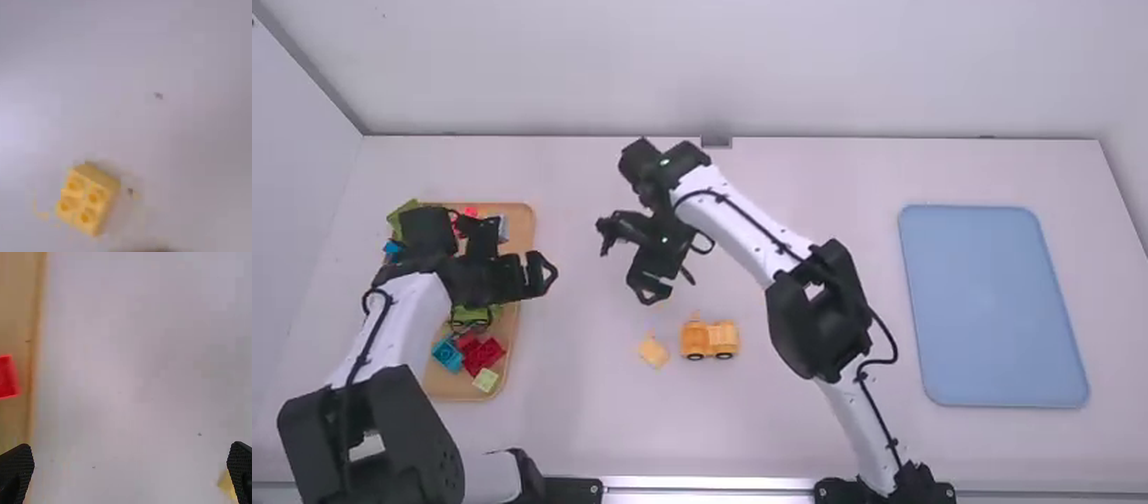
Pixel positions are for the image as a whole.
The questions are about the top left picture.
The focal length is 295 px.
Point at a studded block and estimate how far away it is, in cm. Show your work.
Pixel: (87, 199)
Edges: (73, 224), (101, 168)
Size in the image = √((101 - 73)² + (224 - 168)²) = 63 px
True size ≈ 4.2 cm
Depth = focal length × true size / size in the image = 295 × 4.2 / 63 = 19.7 cm
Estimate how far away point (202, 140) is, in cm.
18.5
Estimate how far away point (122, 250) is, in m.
0.219
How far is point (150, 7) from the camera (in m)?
0.173
